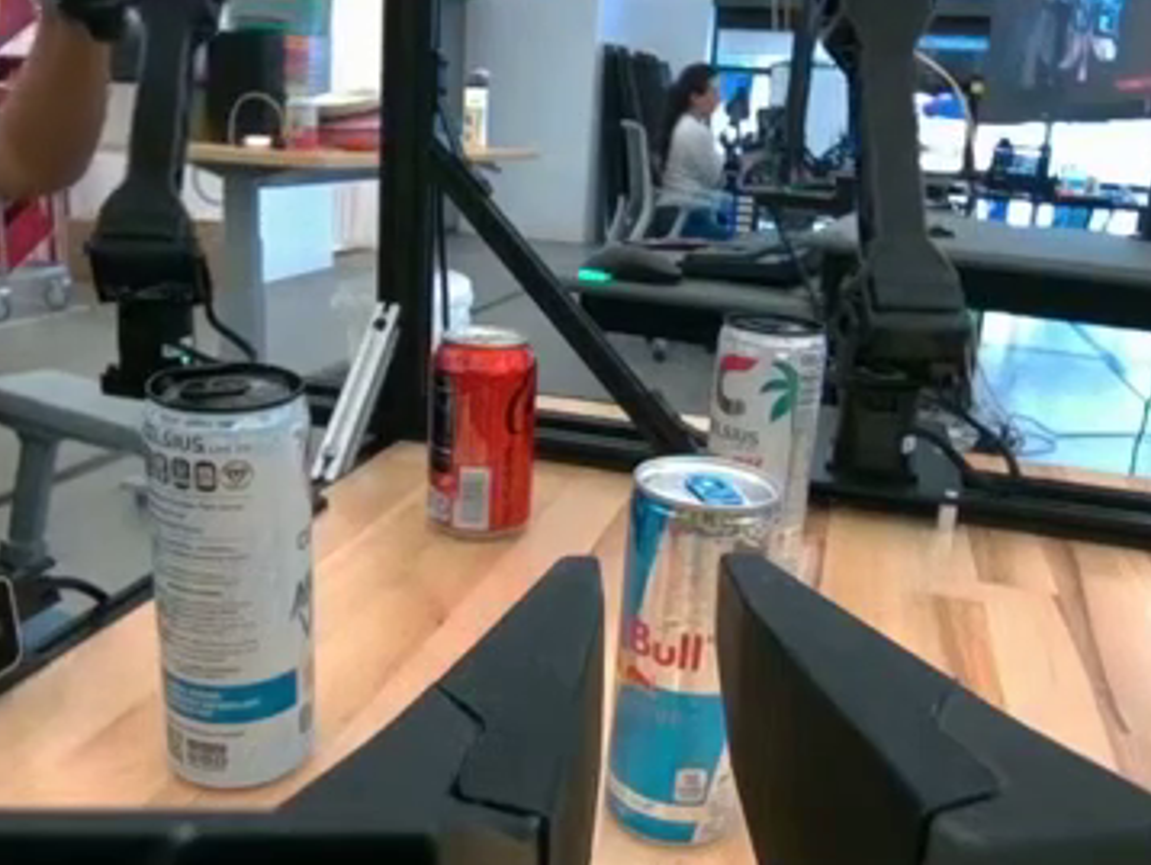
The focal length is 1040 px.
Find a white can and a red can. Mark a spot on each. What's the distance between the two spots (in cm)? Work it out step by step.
White can: at (760, 409), depth ≈ 53.8 cm
Red can: at (483, 397), depth ≈ 59.9 cm
Gap across the image ≈ 14.8 cm
Depth gap = 59.9 - 53.8 = 6.1 cm
Distance = sqrt(gap across the image^2 + depth gap^2) = sqrt(14.8^2 + 6.1^2) = 16.0 cm
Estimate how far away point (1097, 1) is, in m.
1.065
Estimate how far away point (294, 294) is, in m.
3.398
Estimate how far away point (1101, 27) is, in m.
1.052
